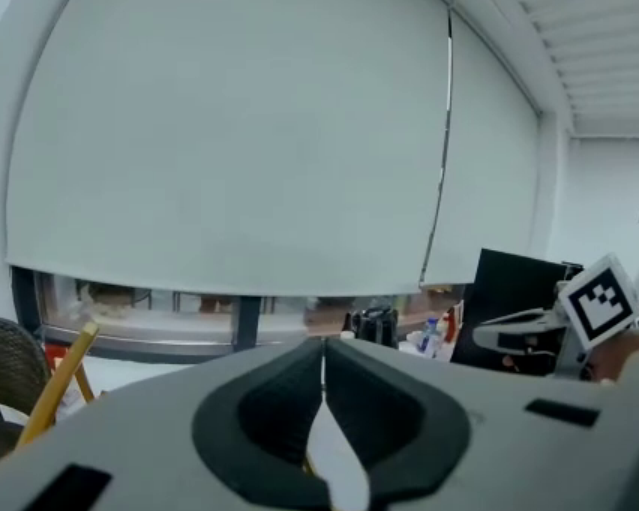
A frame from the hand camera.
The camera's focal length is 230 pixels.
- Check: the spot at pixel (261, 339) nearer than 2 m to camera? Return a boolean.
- True
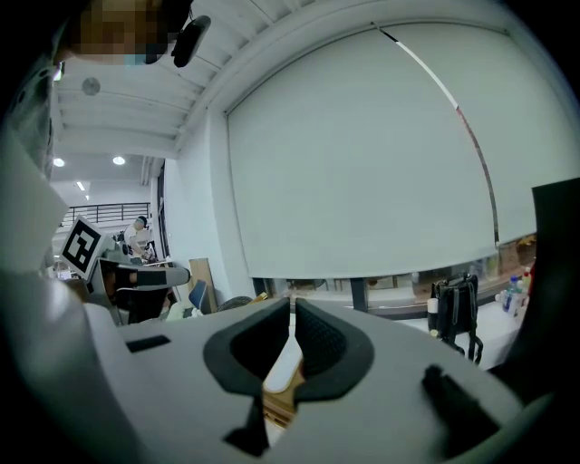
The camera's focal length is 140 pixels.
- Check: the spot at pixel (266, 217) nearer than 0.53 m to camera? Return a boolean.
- False
